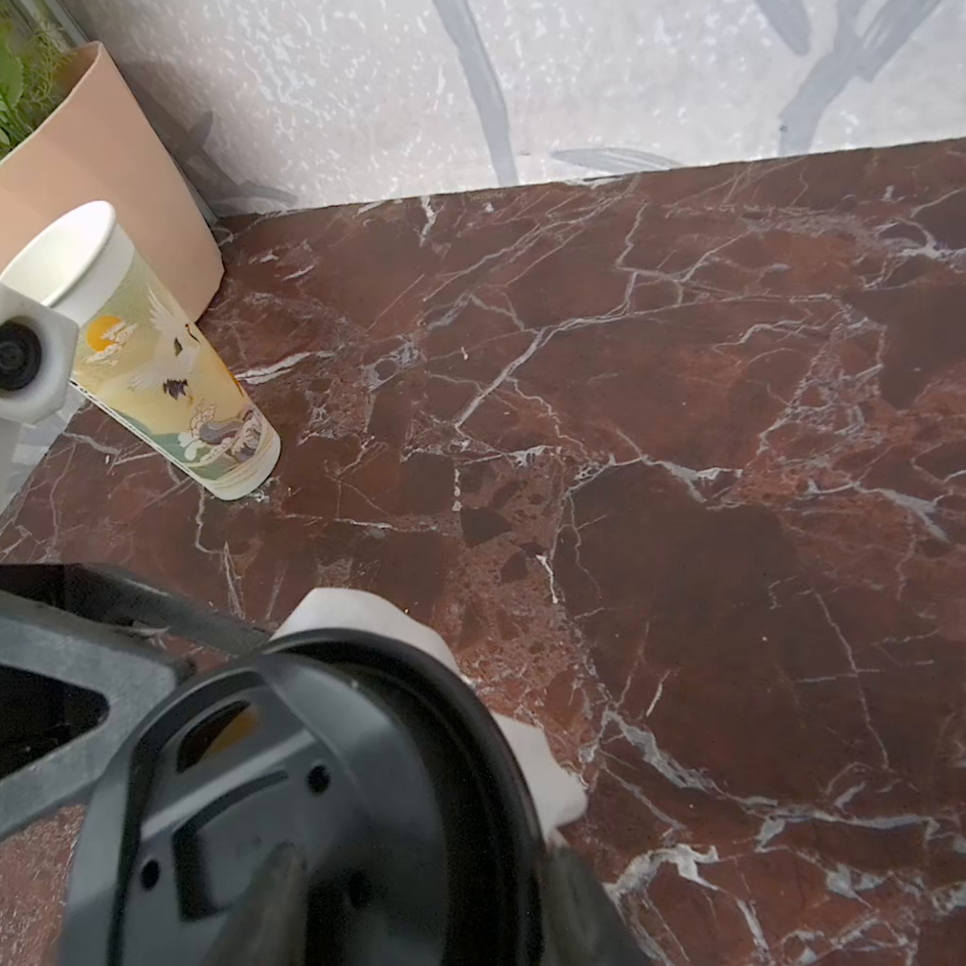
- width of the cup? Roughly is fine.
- 7 cm
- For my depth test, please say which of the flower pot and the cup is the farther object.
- the flower pot
